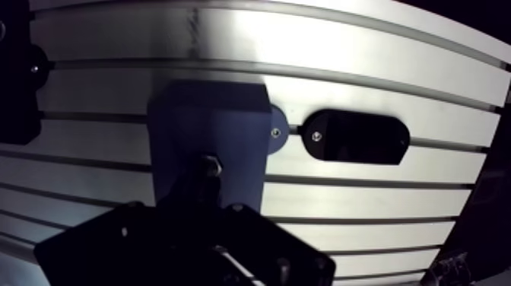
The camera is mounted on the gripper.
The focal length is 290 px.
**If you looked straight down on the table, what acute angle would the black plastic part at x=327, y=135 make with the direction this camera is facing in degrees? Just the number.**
87

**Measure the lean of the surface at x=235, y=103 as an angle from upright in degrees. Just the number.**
0

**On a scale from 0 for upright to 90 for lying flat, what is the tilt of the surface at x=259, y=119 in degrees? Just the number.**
87

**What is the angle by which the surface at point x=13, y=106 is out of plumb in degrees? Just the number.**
84

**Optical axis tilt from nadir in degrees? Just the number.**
26

